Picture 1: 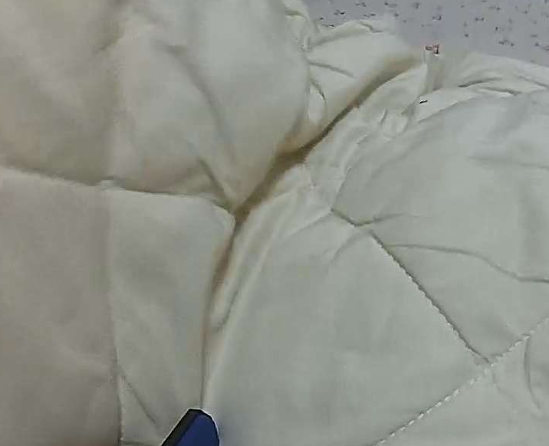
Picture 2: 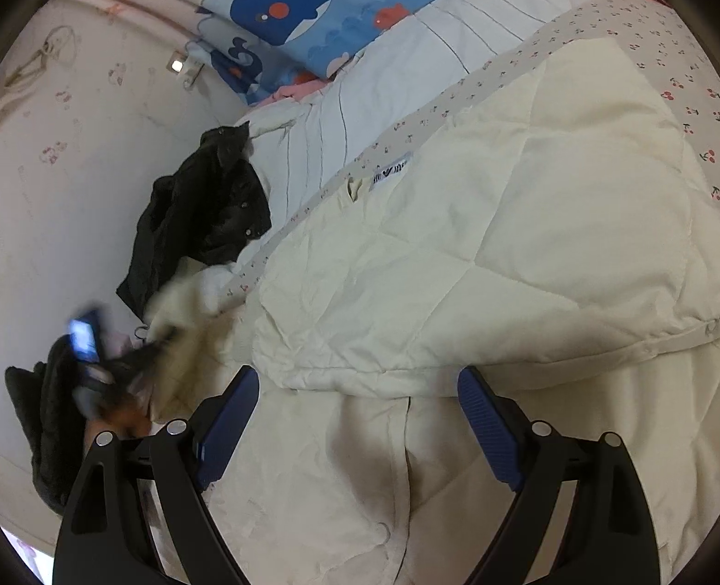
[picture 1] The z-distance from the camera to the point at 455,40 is 0.417 m.
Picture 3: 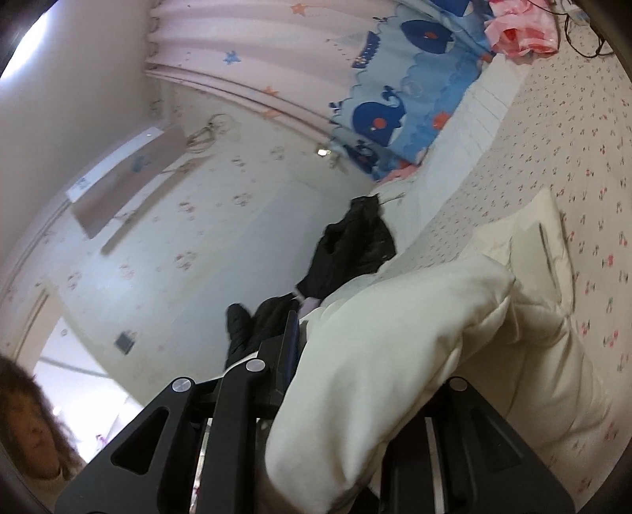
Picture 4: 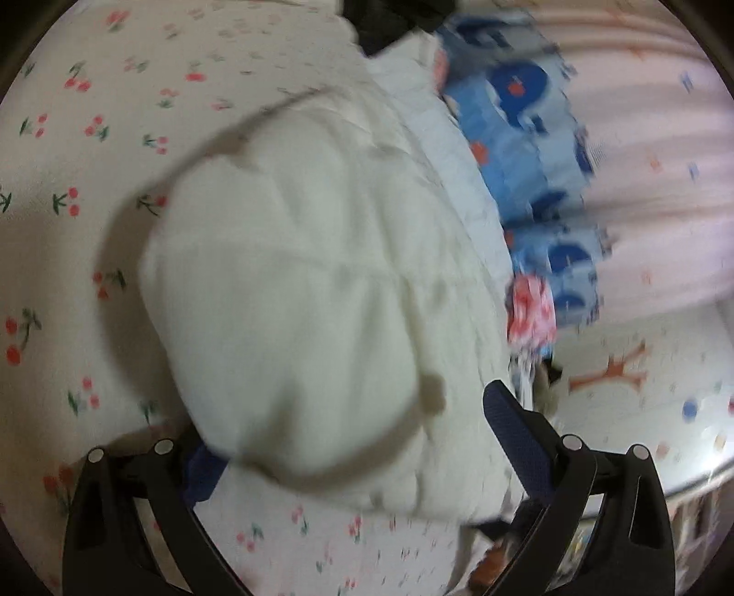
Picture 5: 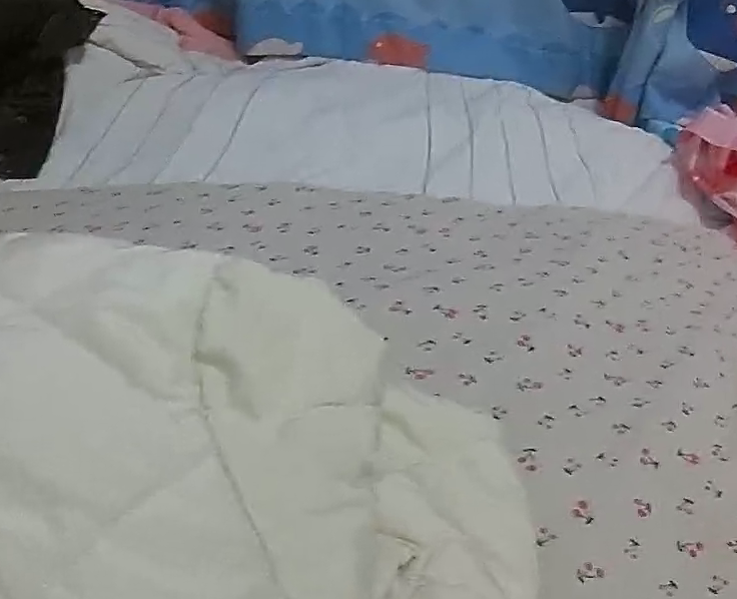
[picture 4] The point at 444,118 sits 0.613 m from the camera.
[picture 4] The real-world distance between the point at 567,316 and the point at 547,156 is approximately 0.967 m.
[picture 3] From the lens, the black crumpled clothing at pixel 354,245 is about 1.010 m away.
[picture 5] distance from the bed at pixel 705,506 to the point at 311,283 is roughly 0.293 m
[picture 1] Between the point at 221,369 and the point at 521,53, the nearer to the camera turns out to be the point at 221,369.
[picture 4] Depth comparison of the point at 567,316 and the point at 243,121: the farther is the point at 567,316.
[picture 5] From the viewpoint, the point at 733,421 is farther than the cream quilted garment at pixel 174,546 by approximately 0.270 m.
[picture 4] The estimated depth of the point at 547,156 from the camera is 0.784 m.
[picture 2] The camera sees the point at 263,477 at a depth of 0.219 m.
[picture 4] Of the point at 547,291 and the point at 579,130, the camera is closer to the point at 579,130.
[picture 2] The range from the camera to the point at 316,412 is 0.203 m.
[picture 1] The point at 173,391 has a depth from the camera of 0.127 m.
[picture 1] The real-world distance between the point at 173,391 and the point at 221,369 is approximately 0.016 m.
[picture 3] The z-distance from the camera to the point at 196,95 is 1.399 m.
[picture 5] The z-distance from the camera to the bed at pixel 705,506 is 0.345 m.
